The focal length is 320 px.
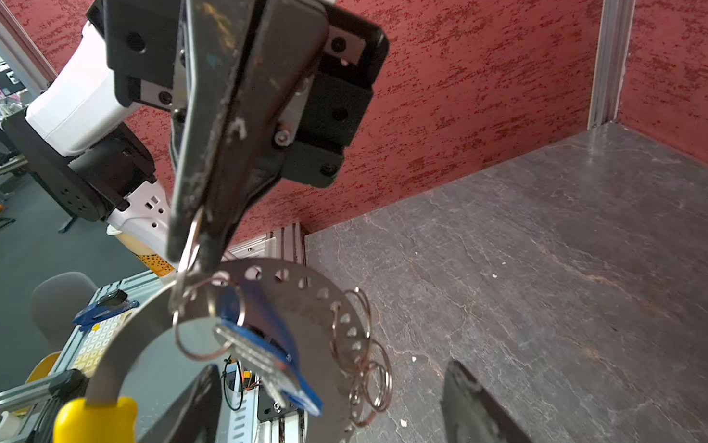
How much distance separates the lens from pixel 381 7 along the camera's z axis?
0.560 metres

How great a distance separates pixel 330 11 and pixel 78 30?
63.2 cm

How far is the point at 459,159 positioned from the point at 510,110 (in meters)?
0.141

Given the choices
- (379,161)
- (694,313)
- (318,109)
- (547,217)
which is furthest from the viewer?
(379,161)

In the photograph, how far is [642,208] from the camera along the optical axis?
561 millimetres

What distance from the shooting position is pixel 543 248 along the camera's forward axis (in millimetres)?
559

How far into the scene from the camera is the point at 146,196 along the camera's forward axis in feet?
1.215

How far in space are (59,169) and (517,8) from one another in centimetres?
74.9

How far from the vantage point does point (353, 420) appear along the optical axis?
122 millimetres

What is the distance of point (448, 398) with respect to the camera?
0.091 meters

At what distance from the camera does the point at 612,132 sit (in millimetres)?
708

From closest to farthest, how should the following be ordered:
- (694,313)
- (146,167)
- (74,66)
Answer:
(74,66), (146,167), (694,313)

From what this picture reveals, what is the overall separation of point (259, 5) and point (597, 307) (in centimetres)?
54.3

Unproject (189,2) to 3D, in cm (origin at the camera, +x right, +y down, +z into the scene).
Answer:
(-4.5, -5.6, 8.1)

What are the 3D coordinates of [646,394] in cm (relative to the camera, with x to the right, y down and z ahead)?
(31.7, 17.4, 39.7)

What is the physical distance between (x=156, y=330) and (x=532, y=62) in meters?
0.796

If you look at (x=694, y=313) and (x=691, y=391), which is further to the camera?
(x=694, y=313)

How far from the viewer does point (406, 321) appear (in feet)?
1.748

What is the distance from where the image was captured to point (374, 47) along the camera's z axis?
12.9cm

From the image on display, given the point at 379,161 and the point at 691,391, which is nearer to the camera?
the point at 691,391

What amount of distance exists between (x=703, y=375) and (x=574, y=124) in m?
0.547

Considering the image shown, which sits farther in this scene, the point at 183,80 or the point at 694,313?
the point at 694,313

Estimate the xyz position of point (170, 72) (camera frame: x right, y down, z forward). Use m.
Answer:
(-0.072, -0.054, 0.118)
